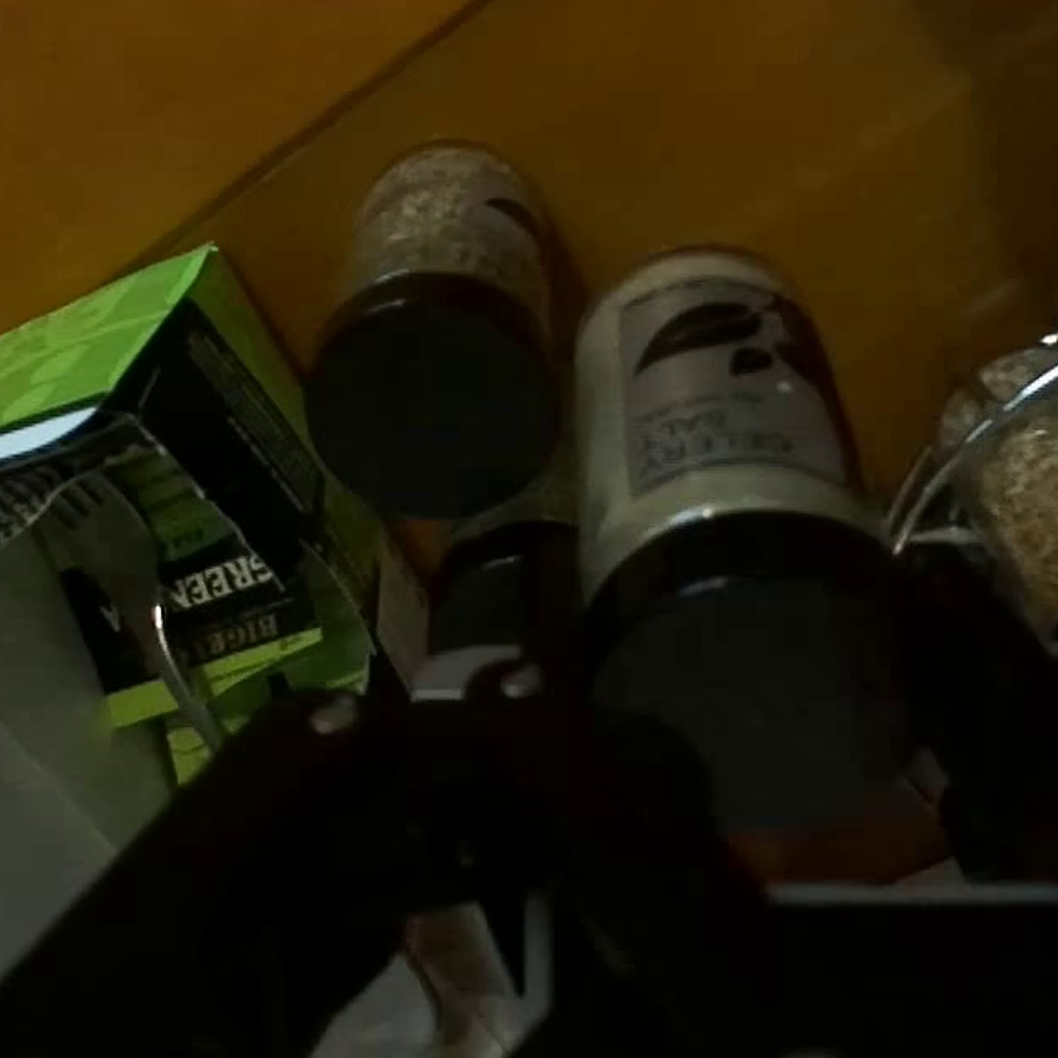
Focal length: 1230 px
(1) Which border of the frame, right or left, lies furthest from the fork at pixel [99, 523]?
Solution: Right.
(2) If a pan meant to centre the fork at pixel [99, 523] went the right way but far too far, which edge of the view would the fork at pixel [99, 523] drift toward, right or left?
Solution: Right.
